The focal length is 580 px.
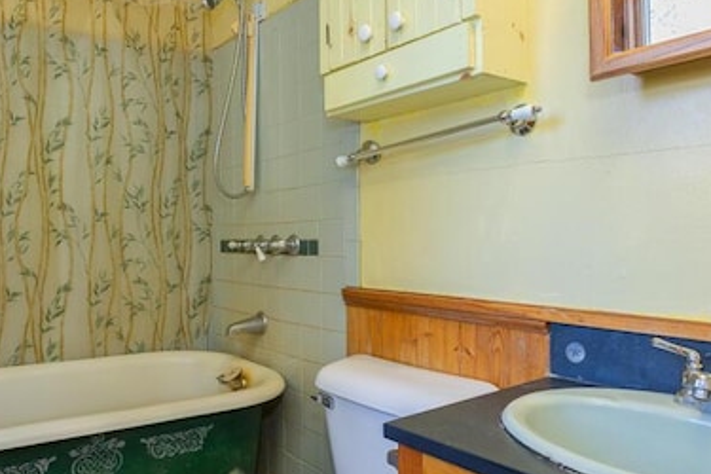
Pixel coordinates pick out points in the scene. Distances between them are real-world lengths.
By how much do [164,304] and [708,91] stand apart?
1916mm

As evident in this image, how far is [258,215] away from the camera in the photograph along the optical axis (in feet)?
7.23

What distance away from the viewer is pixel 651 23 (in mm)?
1140

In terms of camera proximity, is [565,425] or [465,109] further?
[465,109]

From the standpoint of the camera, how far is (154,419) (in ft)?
5.08

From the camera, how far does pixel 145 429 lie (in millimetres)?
1553

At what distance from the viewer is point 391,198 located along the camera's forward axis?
165 centimetres

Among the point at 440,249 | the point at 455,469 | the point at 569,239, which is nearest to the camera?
the point at 455,469

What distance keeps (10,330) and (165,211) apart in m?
0.75

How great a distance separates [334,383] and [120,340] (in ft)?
3.92

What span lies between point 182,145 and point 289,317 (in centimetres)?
90

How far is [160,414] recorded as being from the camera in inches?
61.6

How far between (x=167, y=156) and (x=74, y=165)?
14.8 inches

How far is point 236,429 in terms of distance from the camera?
177 centimetres

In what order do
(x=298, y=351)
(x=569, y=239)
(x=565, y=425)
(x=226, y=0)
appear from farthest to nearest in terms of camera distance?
(x=226, y=0) → (x=298, y=351) → (x=569, y=239) → (x=565, y=425)

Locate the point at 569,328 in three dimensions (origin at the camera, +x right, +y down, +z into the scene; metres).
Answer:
(0.42, 0.19, 1.23)

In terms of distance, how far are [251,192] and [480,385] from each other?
1235 mm

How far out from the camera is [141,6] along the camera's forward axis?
7.48ft

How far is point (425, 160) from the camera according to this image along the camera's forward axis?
5.10 feet

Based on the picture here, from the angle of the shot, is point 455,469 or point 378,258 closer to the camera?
point 455,469

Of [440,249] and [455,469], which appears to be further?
[440,249]

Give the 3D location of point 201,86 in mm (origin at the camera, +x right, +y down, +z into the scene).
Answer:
(-656, -632, 2449)

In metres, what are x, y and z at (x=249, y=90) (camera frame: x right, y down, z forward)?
(-0.40, -0.54, 2.19)
